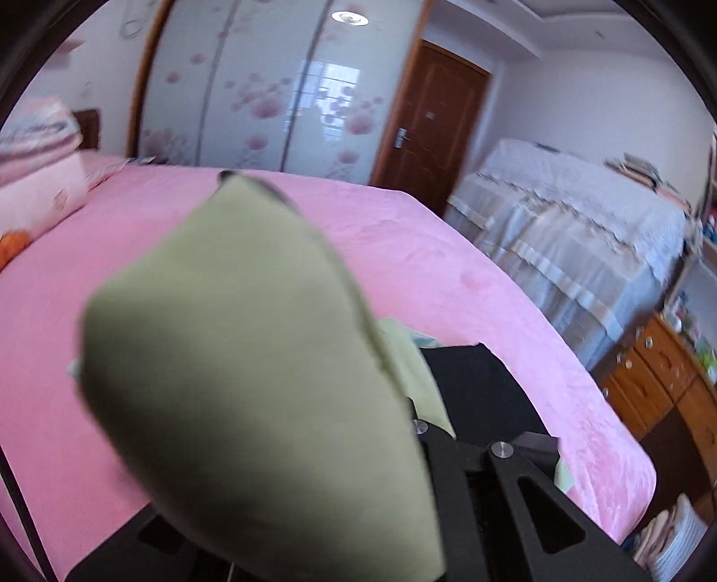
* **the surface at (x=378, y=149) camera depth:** 194 centimetres.
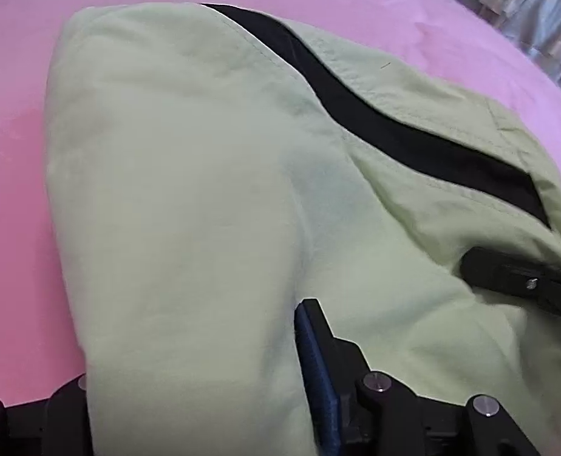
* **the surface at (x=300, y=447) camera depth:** 8 centimetres.
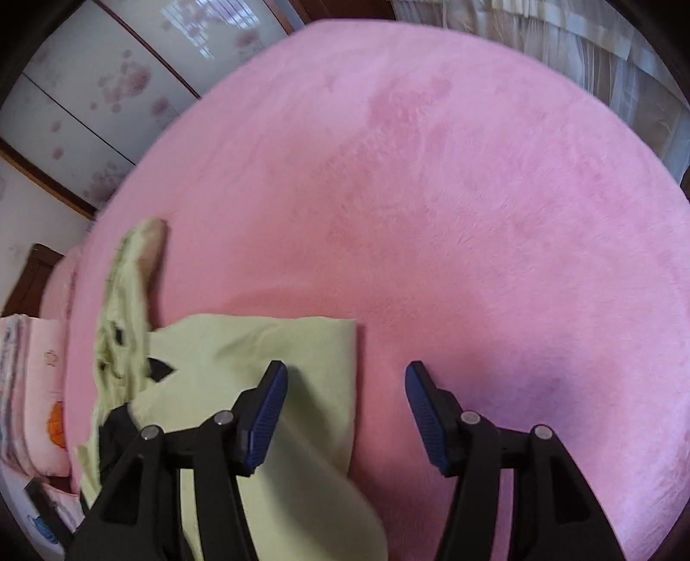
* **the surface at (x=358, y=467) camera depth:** 12 centimetres.
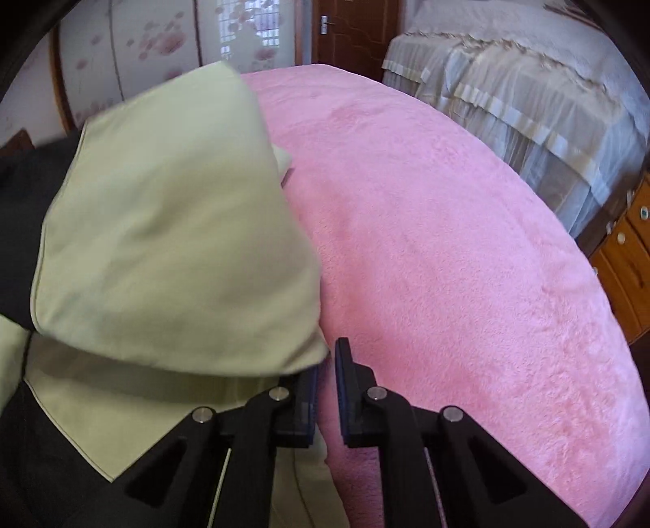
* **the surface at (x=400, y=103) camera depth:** 38 centimetres.
